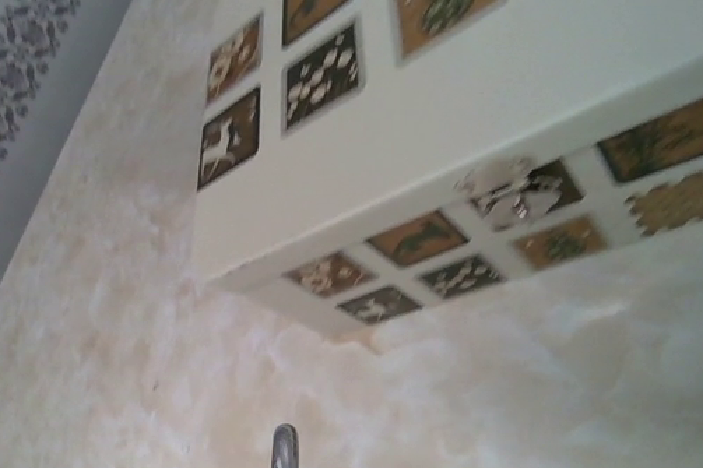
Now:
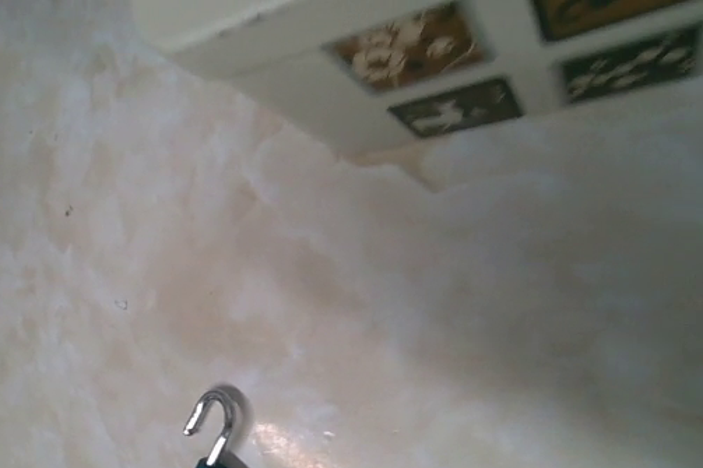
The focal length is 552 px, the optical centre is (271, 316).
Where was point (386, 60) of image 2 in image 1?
[320, 280]
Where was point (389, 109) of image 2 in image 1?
[337, 306]
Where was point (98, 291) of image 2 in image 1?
[170, 440]
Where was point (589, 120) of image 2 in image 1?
[459, 307]
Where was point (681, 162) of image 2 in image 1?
[508, 328]
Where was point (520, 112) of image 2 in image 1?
[419, 304]
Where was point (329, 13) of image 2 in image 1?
[277, 261]
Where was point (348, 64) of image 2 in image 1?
[300, 283]
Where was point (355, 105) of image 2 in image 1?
[316, 304]
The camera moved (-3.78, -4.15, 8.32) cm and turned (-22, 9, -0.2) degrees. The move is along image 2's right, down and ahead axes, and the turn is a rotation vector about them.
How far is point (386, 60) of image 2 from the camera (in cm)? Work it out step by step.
Same point in image 1: (320, 280)
Lens distortion: small
Corrected for the turn = (320, 280) rotated by (22, -9, 0.2) degrees = (233, 50)
Shift in x = 233 − 386 = -153 px
Pixels from centre = 233 − 271 = -38 px
Depth = (focal length × move right − pixels from centre × move ahead) / shift = (552 × (-3.78) − (-38) × 8.32) / (-153) = (-2086.56 − (-316.16)) / (-153) = -1770.4 / (-153) = 11.6 cm
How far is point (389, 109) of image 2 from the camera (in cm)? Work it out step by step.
Same point in image 1: (337, 306)
Lens distortion: small
Corrected for the turn = (337, 306) rotated by (22, -9, 0.2) degrees = (251, 82)
Shift in x = 251 − 389 = -138 px
Pixels from centre = 251 − 271 = -20 px
Depth = (focal length × move right − pixels from centre × move ahead) / shift = (552 × (-3.78) − (-20) × 8.32) / (-138) = (-2086.56 − (-166.4)) / (-138) = -1920.16 / (-138) = 13.9 cm
